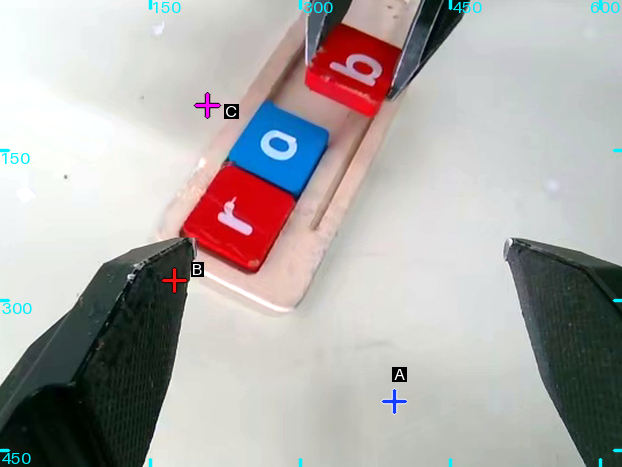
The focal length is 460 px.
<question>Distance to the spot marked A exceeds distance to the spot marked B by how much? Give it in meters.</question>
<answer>About 0.065 m</answer>
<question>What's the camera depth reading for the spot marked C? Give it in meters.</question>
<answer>About 0.194 m</answer>
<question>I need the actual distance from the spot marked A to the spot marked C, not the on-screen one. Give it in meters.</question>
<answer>About 0.139 m</answer>
